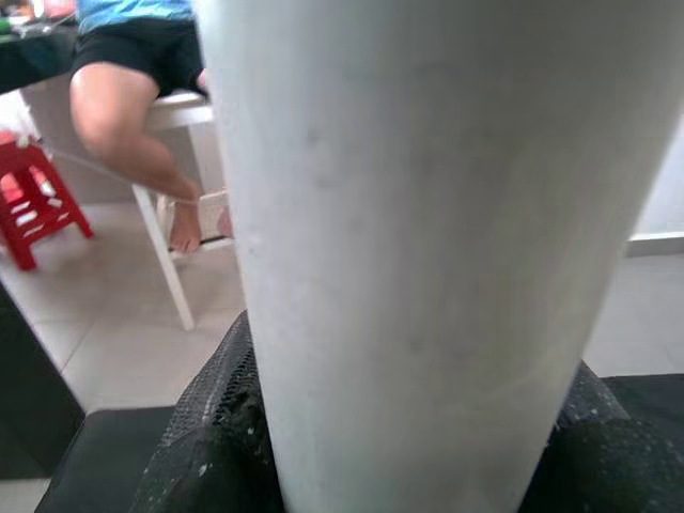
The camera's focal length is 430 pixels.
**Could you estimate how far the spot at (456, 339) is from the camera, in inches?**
About 2 inches.

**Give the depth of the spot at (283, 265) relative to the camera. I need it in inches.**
About 2 inches.

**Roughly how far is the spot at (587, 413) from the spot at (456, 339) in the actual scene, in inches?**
About 1 inch.

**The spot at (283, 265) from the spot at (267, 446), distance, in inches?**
About 1 inch.

